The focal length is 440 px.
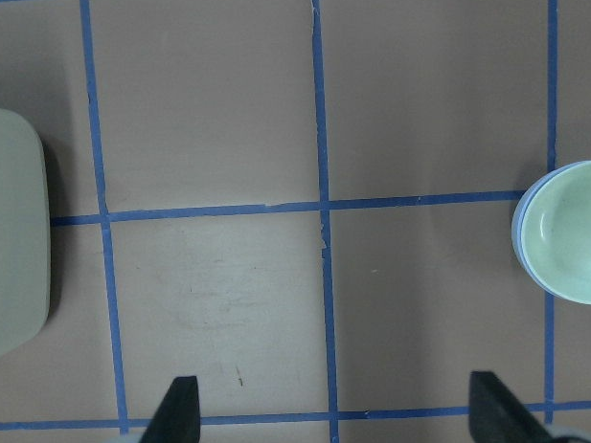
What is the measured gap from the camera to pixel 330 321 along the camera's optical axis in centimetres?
49.2

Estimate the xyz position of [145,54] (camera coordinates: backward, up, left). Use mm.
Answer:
(-471, 177, 159)

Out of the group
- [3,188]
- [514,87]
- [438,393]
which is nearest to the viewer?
[3,188]

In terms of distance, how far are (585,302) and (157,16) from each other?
0.515m

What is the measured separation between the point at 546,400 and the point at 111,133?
56.4cm

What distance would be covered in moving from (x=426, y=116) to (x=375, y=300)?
0.206m

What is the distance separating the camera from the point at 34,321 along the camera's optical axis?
0.457 metres

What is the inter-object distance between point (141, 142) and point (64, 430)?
0.346m

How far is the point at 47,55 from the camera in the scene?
47.4 centimetres

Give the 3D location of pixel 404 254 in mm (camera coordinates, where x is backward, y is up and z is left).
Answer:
(-483, -35, -119)

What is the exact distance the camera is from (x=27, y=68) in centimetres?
47.6

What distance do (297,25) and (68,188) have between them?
0.302 m

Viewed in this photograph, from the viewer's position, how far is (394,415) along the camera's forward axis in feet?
1.641

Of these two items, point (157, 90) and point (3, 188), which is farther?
point (157, 90)

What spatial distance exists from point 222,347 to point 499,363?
0.309m

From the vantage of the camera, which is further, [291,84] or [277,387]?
[277,387]

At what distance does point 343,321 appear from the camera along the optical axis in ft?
1.615

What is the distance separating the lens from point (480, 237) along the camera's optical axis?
480 millimetres

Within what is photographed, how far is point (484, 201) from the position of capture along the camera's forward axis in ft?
1.561

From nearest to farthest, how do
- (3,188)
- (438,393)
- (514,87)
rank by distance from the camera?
(3,188)
(514,87)
(438,393)

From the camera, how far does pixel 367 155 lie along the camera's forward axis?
47.4cm

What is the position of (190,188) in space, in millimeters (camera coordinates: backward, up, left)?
(-483, 35, 114)

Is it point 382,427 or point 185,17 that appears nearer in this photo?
point 185,17
